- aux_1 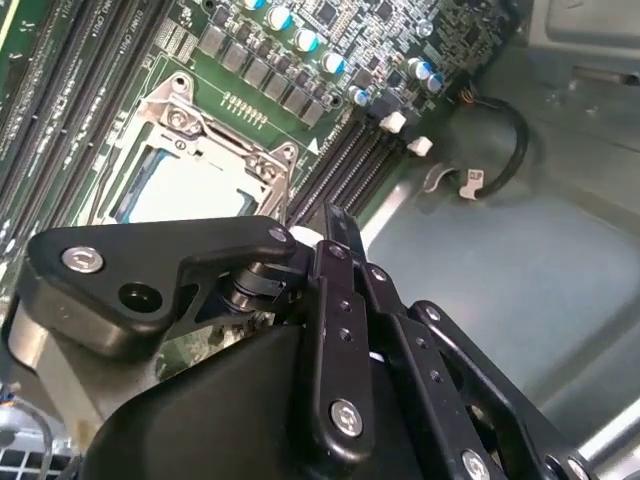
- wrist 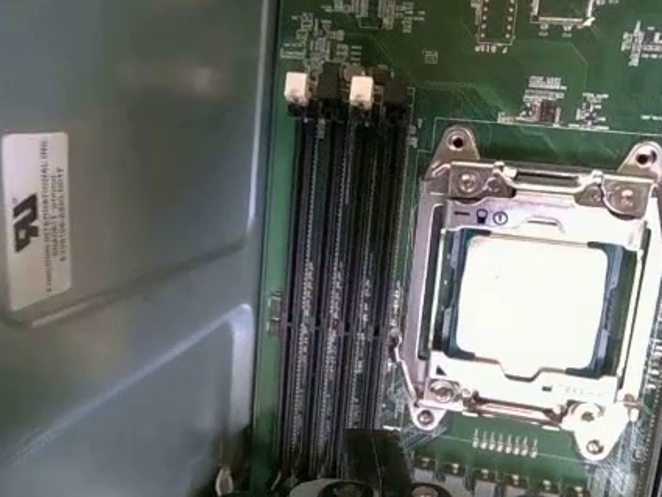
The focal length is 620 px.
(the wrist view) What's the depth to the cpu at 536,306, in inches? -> Roughly 7.6 inches.
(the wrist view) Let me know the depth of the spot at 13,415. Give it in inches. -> Roughly 4.2 inches.
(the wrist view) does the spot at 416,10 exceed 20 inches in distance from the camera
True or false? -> False.
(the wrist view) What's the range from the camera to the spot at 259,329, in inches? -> Roughly 8.8 inches.
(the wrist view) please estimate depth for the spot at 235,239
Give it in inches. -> Roughly 7.9 inches.
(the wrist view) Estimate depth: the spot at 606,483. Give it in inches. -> Roughly 7.9 inches.
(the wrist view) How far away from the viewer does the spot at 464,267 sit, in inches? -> Roughly 7.7 inches.
